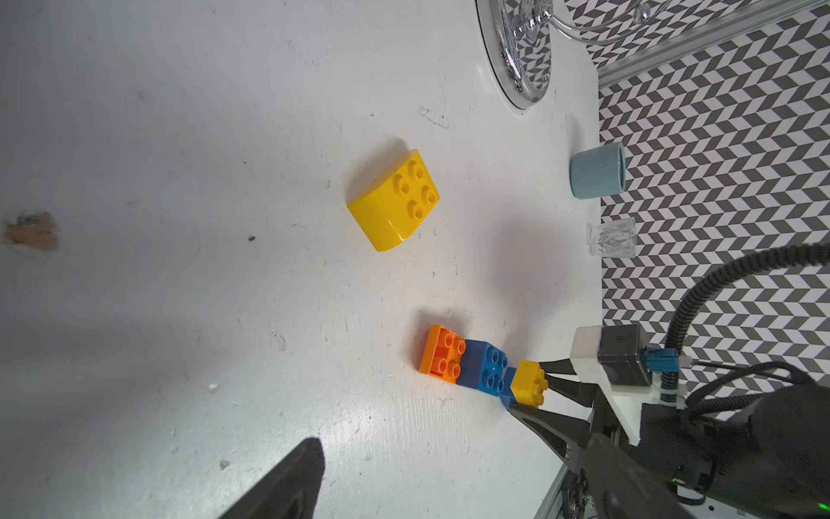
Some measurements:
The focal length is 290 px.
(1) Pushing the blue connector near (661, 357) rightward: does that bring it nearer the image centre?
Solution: No
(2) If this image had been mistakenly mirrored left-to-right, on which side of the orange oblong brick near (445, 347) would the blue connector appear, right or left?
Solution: Left
